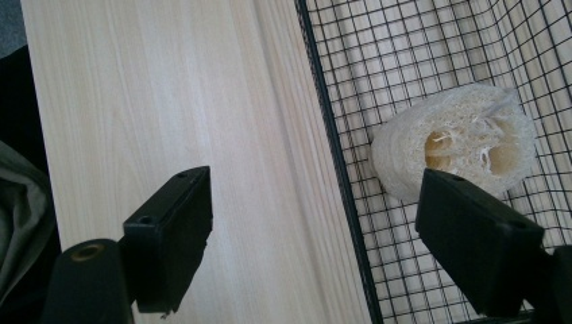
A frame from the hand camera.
Q1. camera to the loofah at column 458, row 142 distance pls
Report lengths in inches. No need to be exact. Digits only.
A1. 6

Q2. What is the depth value of the spot at column 374, row 265 in inches? No need to be exact. Digits only.
A2. 9

Q3. How far does the spot at column 281, row 26 lie from the point of view of this shot in inches? No need to be exact. Digits only.
A3. 10

Q4. Farther one, the spot at column 440, row 87 or the spot at column 81, row 257?
A4. spot at column 440, row 87

